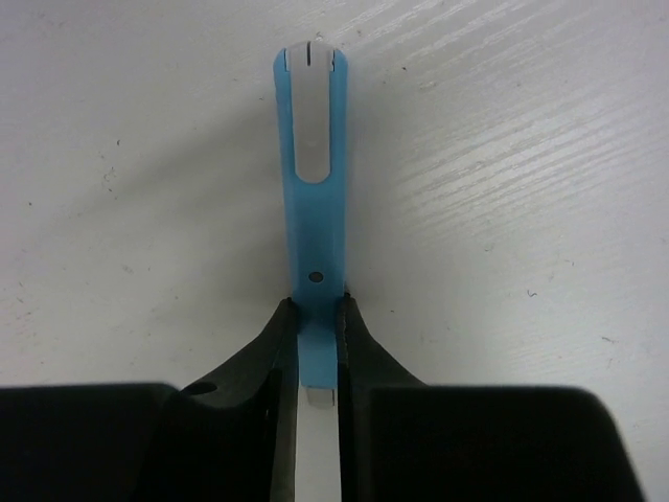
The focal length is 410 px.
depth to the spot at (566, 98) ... 11.3 cm.
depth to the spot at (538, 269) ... 14.1 cm.
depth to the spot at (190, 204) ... 13.5 cm.
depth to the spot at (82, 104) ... 12.0 cm.
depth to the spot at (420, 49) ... 10.9 cm.
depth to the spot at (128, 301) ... 15.7 cm.
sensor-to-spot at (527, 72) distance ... 11.0 cm.
